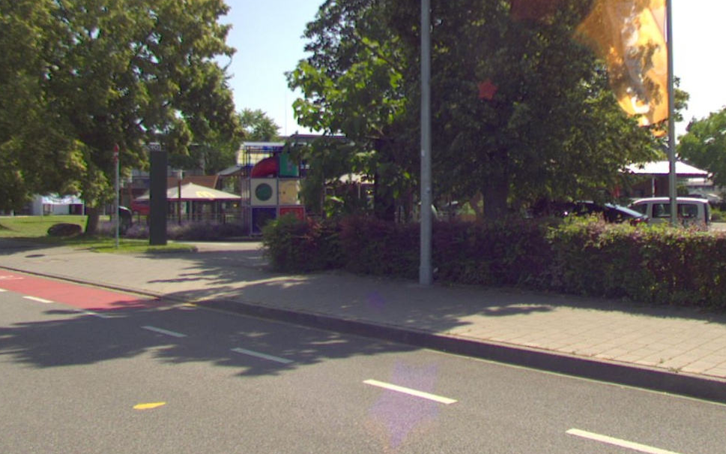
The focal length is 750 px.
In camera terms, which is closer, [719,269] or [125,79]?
[719,269]

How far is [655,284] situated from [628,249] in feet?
1.79

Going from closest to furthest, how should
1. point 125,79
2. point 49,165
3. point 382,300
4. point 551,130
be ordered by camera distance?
point 382,300, point 551,130, point 49,165, point 125,79

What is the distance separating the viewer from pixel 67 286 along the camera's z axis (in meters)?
14.6

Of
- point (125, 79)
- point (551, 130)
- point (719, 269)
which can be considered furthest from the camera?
point (125, 79)

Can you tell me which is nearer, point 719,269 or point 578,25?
point 719,269

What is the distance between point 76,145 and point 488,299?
15811mm

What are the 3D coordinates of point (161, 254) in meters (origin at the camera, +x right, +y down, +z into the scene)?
(-5.62, 0.71, 21.70)

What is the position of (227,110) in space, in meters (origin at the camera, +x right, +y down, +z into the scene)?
(-4.42, -3.73, 24.90)

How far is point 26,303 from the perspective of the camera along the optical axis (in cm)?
1187

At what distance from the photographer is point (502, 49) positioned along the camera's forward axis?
12504mm

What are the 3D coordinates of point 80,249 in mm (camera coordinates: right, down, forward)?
(-7988, 591, 22100)

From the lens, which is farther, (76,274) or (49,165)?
(49,165)

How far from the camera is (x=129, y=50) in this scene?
2419cm

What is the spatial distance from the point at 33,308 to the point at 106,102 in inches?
499

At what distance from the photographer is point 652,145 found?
13.6 metres

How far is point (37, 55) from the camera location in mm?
22547

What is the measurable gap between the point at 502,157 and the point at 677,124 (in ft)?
10.1

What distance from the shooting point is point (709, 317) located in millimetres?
8328

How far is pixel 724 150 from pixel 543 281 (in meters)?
73.0

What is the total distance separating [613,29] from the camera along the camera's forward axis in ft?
41.9

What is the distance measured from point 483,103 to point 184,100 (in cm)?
1607

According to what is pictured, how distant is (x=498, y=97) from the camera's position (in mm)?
11742
